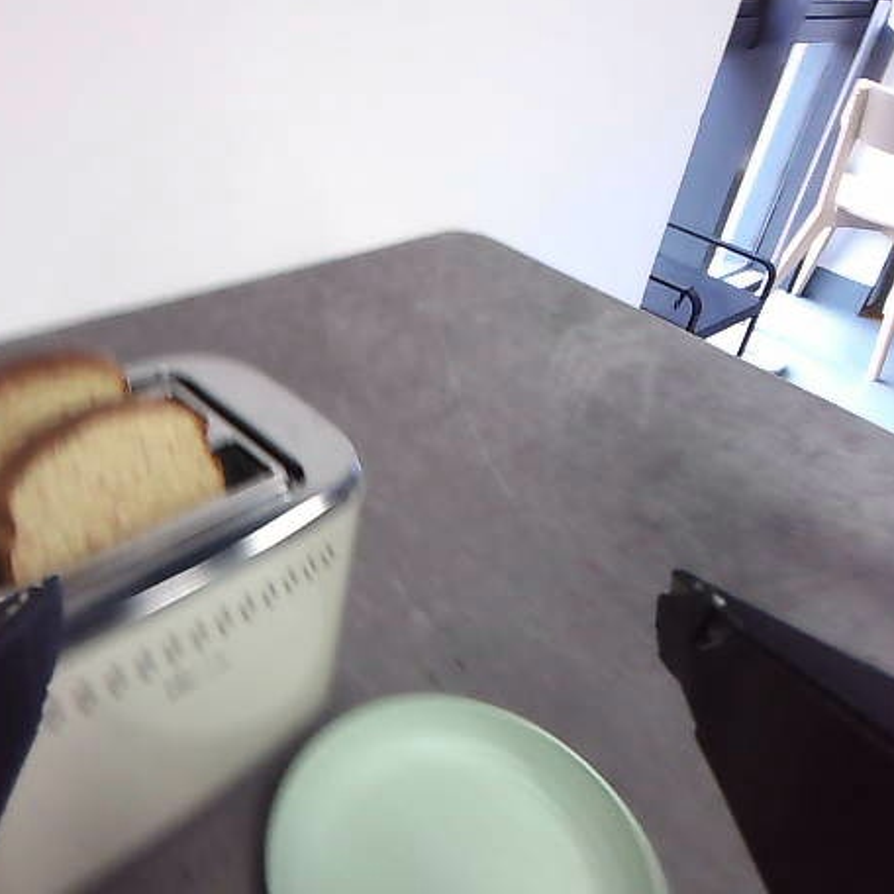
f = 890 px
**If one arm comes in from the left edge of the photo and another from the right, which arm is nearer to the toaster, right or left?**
left

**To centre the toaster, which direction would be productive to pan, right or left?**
left

